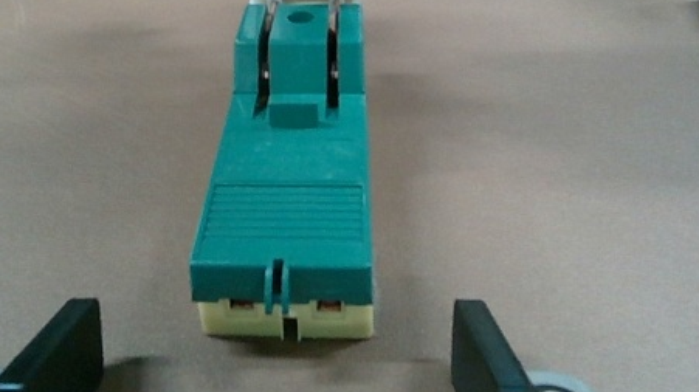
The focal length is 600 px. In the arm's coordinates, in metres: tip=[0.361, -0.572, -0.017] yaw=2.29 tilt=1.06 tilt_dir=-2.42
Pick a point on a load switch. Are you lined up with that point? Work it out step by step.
Load switch: at (285, 182)
Going straight down, the gripper lands at: (277, 336)
Error right in the image ~ 0.004 m
Error up in the image ~ 0.019 m
Image right, in the arm's axes = (cos(yaw), sin(yaw)) = (cos(2.29), sin(2.29)) = (-0.659, 0.752)
Image up, in the arm's axes = (-sin(yaw), cos(yaw)) = (-0.752, -0.659)
Move = error right * image right + error up * image up = 0.004 * (-0.659, 0.752) + 0.019 * (-0.752, -0.659) = (-0.017, -0.010) m
Target = tip + move = (0.361, -0.572) + (-0.017, -0.010) = (0.344, -0.582) m
Distance to move = sqrt((-0.017)**2 + (-0.010)**2) = 0.01972 m
Lined up (within 0.02 m)? 0.01972 < 0.02, so yes
